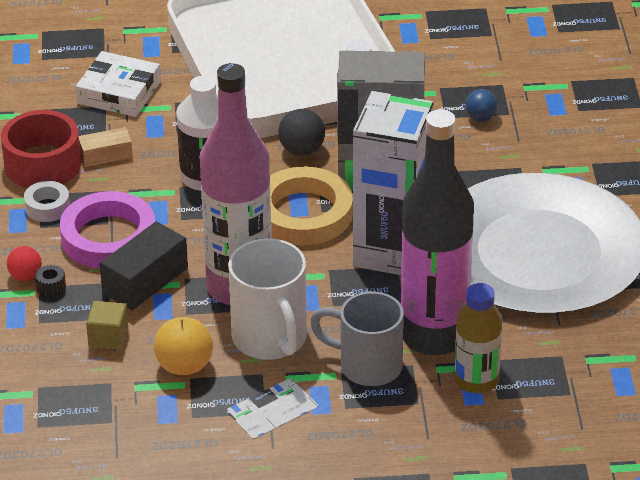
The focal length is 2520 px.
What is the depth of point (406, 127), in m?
2.760
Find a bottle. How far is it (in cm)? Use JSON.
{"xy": [478, 341], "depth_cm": 267.8}
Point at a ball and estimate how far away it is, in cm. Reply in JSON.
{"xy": [23, 263], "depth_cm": 284.7}
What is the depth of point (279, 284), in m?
2.805
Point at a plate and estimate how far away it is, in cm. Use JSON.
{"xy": [552, 242], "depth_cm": 291.0}
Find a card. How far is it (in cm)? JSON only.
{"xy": [272, 408], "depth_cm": 271.2}
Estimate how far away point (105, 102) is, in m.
3.105
